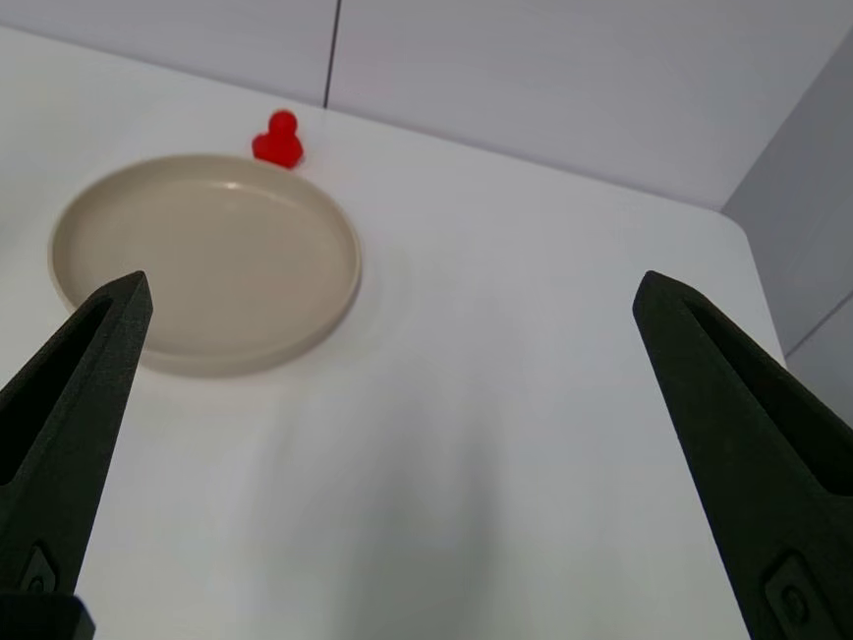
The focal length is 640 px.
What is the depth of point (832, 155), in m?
0.73
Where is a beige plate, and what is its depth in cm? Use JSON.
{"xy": [232, 230], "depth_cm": 48.5}
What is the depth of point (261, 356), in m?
0.38
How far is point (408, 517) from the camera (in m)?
0.35
